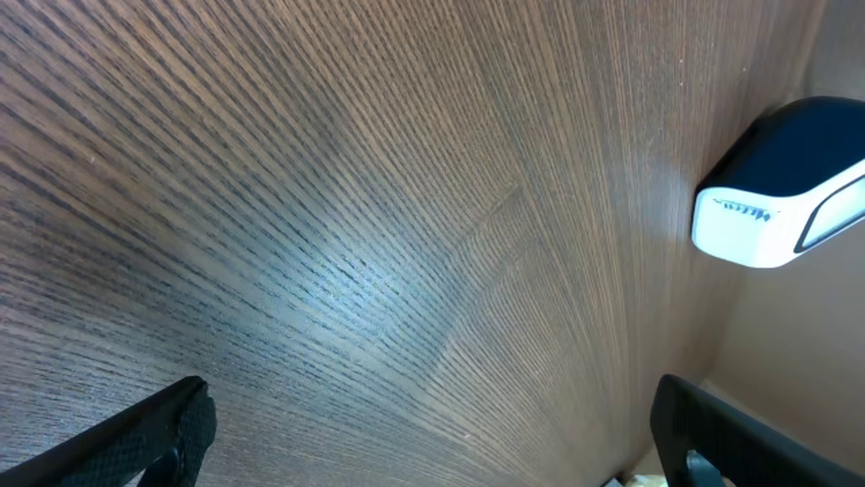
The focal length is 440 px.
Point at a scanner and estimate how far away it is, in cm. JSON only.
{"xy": [777, 183], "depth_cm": 27.3}
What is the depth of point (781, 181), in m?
0.27
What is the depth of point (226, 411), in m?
0.13
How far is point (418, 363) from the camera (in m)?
0.19
